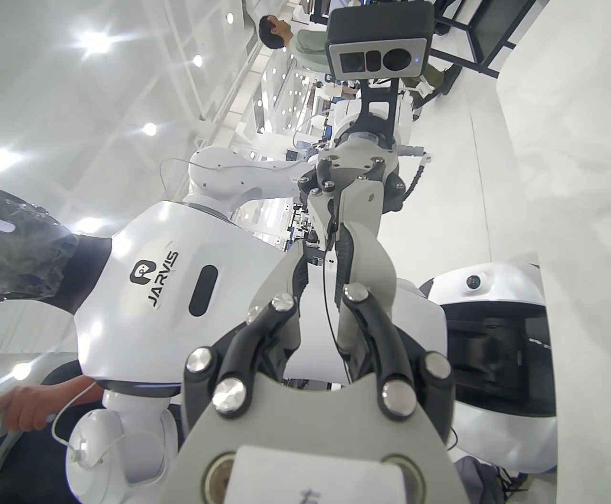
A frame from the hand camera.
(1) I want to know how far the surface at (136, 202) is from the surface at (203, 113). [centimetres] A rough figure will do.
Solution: 229
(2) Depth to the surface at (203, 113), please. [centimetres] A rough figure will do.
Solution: 467
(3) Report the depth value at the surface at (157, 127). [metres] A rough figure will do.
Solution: 3.79
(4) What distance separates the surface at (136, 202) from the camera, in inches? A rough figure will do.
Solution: 152
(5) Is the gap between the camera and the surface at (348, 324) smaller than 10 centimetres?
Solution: Yes
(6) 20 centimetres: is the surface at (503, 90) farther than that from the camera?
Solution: Yes
